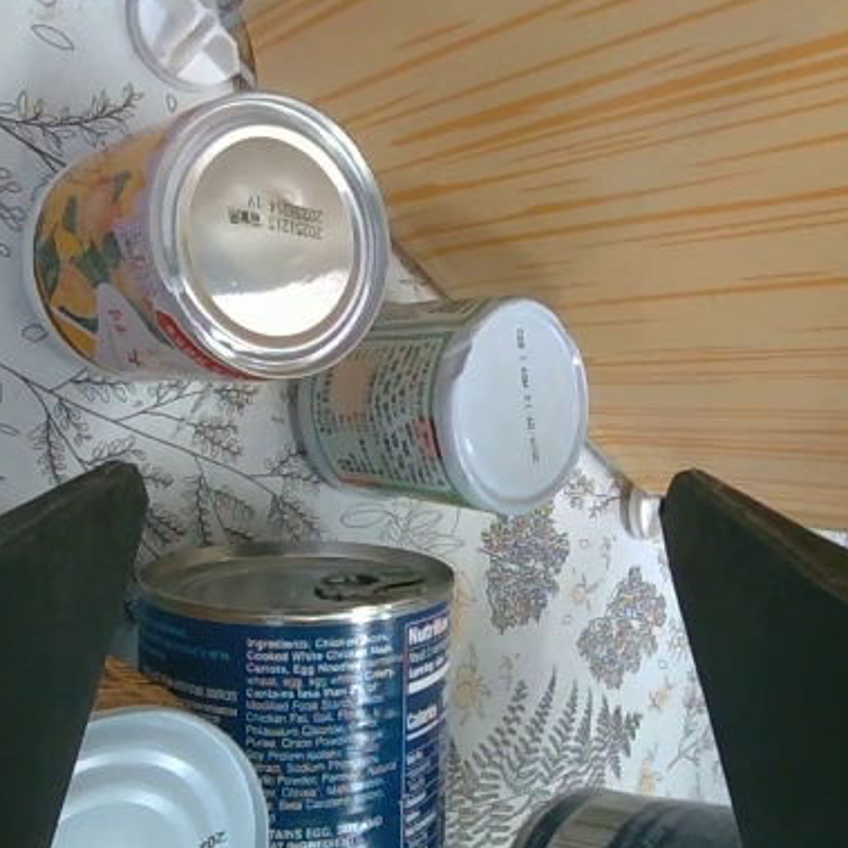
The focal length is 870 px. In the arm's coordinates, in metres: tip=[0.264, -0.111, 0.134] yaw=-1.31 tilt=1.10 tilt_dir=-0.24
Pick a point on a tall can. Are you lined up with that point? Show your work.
Tall can: at (457, 406)
Going straight down, the gripper lands at: (85, 453)
Gap right in the picture ~ 0.074 m
Gap up in the picture ~ 0.013 m
Picture right, in the arm's axes = (cos(yaw), sin(yaw)) = (cos(-1.31), sin(-1.31)) = (0.258, -0.966)
Picture up, in the arm's axes = (-sin(yaw), cos(yaw)) = (0.966, 0.258)
Move = gap right * picture right + gap up * picture up = 0.074 * (0.258, -0.966) + 0.013 * (0.966, 0.258) = (0.032, -0.068) m
Goal = tip + move = (0.264, -0.111) + (0.032, -0.068) = (0.296, -0.179) m
Distance to move = sqrt(0.032**2 + (-0.068)**2) = 0.075 m
Lined up (within 0.02 m)? 0.075 >= 0.02, so no
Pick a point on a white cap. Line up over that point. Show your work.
White cap: at (182, 43)
Going straight down, the gripper lands at: (85, 453)
Gap right in the picture ~ 0.021 m
Gap up in the picture ~ 0.117 m
Picture right, in the arm's axes = (cos(yaw), sin(yaw)) = (cos(-1.31), sin(-1.31)) = (0.258, -0.966)
Picture up, in the arm's axes = (-sin(yaw), cos(yaw)) = (0.966, 0.258)
Move = gap right * picture right + gap up * picture up = 0.021 * (0.258, -0.966) + 0.117 * (0.966, 0.258) = (0.118, 0.010) m
Goal = tip + move = (0.264, -0.111) + (0.118, 0.010) = (0.382, -0.101) m
Distance to move = sqrt(0.118**2 + 0.010**2) = 0.118 m
Lined up already (within 0.02 m)? 0.118 >= 0.02, so no
